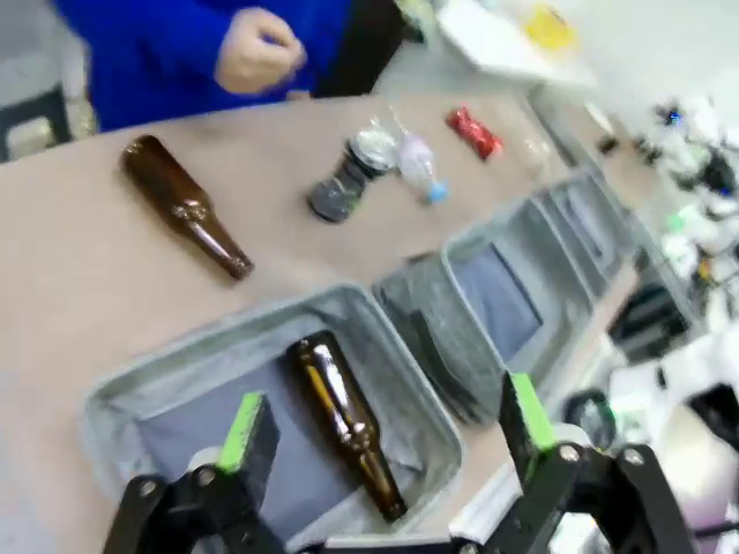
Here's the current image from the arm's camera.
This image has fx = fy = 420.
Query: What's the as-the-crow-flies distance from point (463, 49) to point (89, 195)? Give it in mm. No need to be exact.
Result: 1064
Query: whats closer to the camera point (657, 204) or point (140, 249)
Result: point (140, 249)
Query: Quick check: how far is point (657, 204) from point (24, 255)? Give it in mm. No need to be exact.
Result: 2513
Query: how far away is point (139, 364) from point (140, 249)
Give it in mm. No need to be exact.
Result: 166
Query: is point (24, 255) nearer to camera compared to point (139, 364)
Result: No
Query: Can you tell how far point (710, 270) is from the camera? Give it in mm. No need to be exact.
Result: 1776
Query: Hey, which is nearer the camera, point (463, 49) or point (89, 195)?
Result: point (89, 195)
